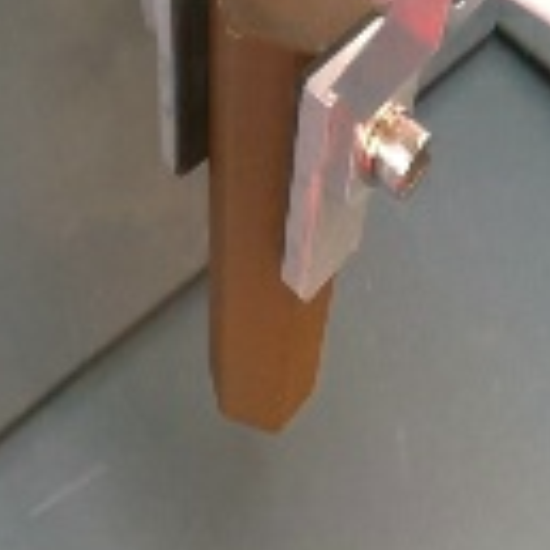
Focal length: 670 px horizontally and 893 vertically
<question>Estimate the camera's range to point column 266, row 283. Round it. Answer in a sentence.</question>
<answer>In this image, the depth of point column 266, row 283 is roughly 16cm.</answer>
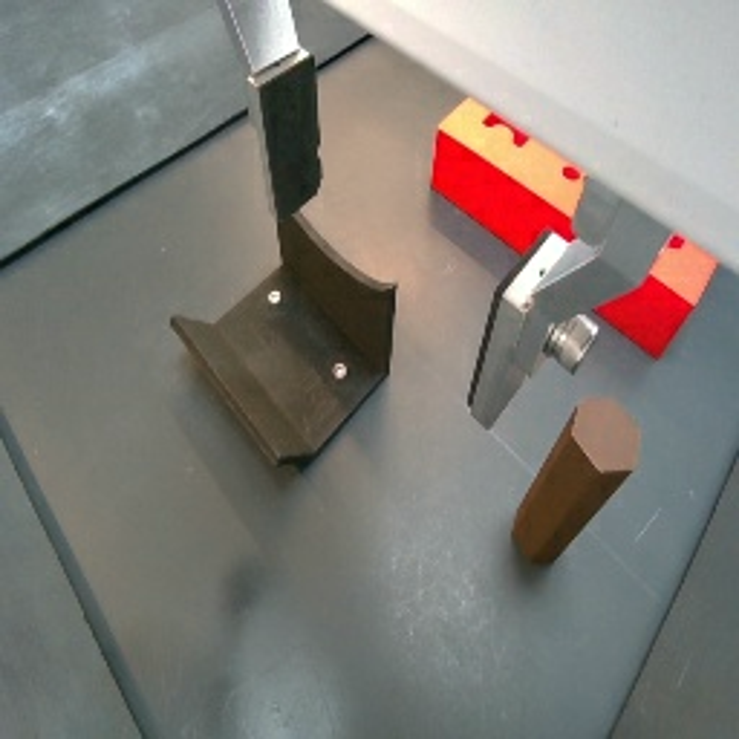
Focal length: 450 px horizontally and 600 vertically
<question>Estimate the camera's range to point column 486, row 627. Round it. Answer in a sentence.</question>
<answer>In this image, the depth of point column 486, row 627 is roughly 27cm.</answer>
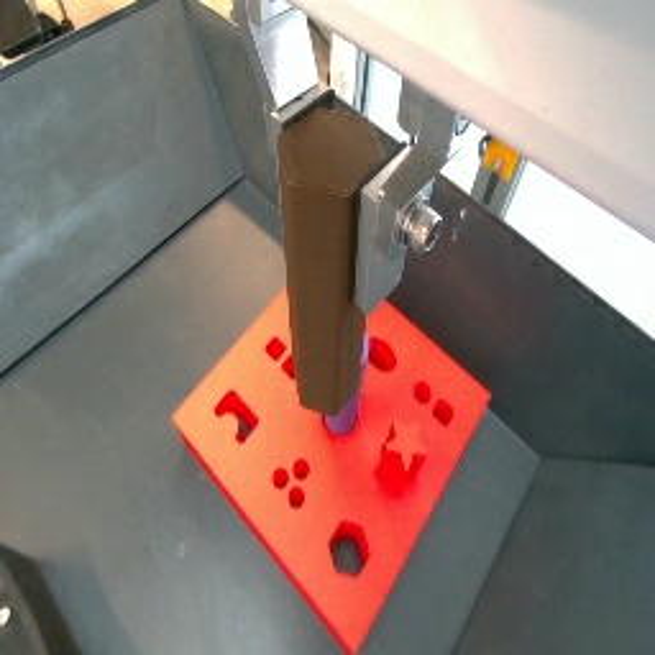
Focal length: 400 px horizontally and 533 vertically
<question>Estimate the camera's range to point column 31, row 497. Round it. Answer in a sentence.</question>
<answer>In this image, the depth of point column 31, row 497 is roughly 40cm.</answer>
